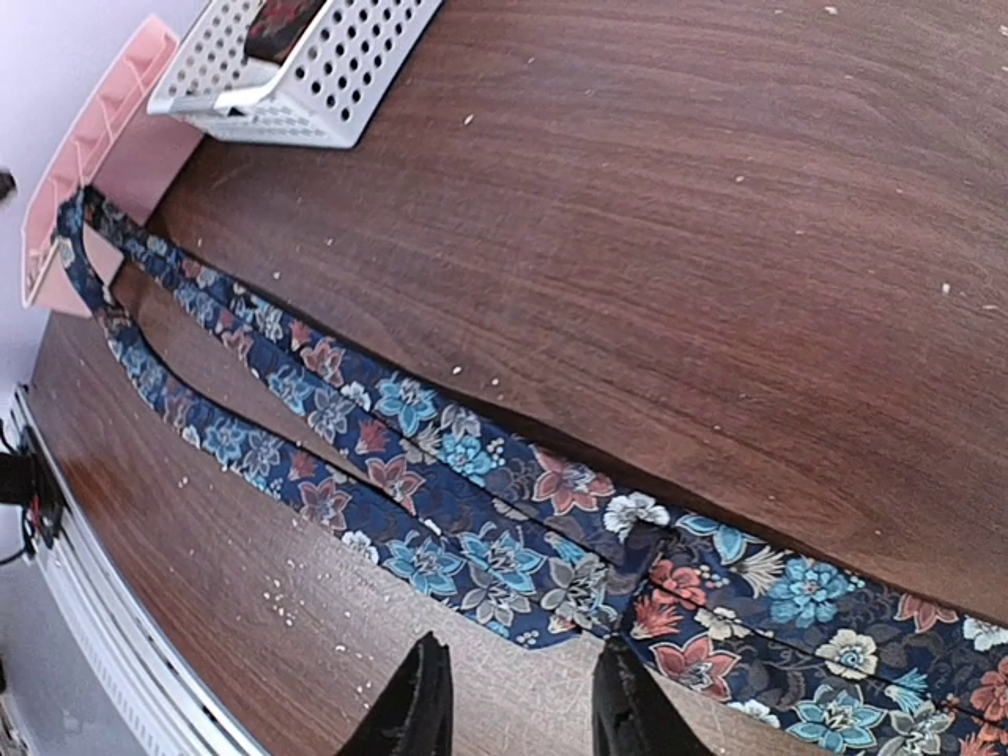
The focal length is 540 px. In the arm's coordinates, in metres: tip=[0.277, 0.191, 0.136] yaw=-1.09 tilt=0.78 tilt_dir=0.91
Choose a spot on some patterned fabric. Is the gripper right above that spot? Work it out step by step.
Patterned fabric: pixel (501, 528)
Where the gripper would land: (627, 592)
Offset right in the picture ≈ -0.056 m
Offset up in the picture ≈ 0.026 m
Picture right, in the arm's axes = (cos(yaw), sin(yaw)) = (cos(-1.09), sin(-1.09)) = (0.462, -0.887)
Picture up, in the arm's axes = (-sin(yaw), cos(yaw)) = (0.887, 0.462)
Move = offset right × picture right + offset up × picture up = -0.056 × (0.462, -0.887) + 0.026 × (0.887, 0.462) = (-0.003, 0.062) m
Goal = tip + move = (0.277, 0.191) + (-0.003, 0.062) = (0.274, 0.253) m
Length of the move = √((-0.003)² + 0.062²) = 0.062 m
Lined up (within 0.02 m)? 0.062 ≥ 0.02, so no
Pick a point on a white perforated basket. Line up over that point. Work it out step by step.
White perforated basket: pixel (317, 101)
Where the gripper would land: (627, 592)
Offset right in the picture ≈ -0.151 m
Offset up in the picture ≈ 0.264 m
Picture right, in the arm's axes = (cos(yaw), sin(yaw)) = (cos(-1.09), sin(-1.09)) = (0.462, -0.887)
Picture up, in the arm's axes = (-sin(yaw), cos(yaw)) = (0.887, 0.462)
Move = offset right × picture right + offset up × picture up = -0.151 × (0.462, -0.887) + 0.264 × (0.887, 0.462) = (0.164, 0.256) m
Goal = tip + move = (0.277, 0.191) + (0.164, 0.256) = (0.441, 0.447) m
Length of the move = √(0.164² + 0.256²) = 0.304 m
Already lined up (within 0.02 m)? 0.304 ≥ 0.02, so no
